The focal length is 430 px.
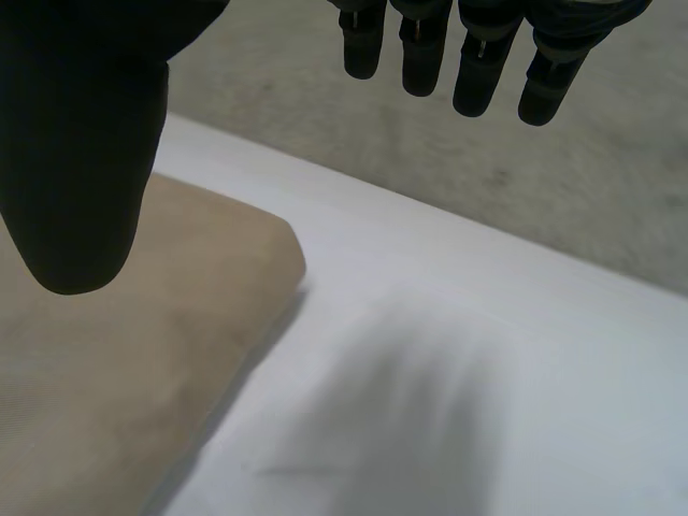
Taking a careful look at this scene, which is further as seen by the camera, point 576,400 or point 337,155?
point 337,155

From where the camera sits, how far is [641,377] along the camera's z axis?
0.320 m

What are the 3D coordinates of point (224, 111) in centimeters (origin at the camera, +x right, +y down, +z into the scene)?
(-21.9, -27.0, 79.7)

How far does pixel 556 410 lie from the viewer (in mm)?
264

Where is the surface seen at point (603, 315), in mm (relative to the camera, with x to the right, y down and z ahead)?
(257, 60, 410)

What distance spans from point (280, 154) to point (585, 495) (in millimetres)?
641

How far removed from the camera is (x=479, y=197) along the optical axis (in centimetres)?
61.7

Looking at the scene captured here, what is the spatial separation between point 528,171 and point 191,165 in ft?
1.486

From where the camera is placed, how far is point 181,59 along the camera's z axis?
81.3 cm

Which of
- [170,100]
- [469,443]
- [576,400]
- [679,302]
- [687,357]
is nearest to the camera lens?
[469,443]

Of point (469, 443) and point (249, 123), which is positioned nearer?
point (469, 443)

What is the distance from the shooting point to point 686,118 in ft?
1.575

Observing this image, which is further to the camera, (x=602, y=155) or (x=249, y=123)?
(x=249, y=123)

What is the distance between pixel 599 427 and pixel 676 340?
0.214 m

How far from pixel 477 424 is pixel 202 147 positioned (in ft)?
1.868

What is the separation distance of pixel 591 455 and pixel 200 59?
837 mm

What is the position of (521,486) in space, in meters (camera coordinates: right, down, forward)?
(0.090, 0.116, 0.209)

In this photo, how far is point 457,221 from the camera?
599 mm

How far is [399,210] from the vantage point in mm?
590

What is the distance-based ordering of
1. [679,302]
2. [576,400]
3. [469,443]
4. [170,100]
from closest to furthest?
[469,443], [576,400], [679,302], [170,100]

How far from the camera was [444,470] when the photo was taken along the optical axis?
8.25 inches

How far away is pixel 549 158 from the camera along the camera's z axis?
21.96 inches

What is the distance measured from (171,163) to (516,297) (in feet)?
1.440
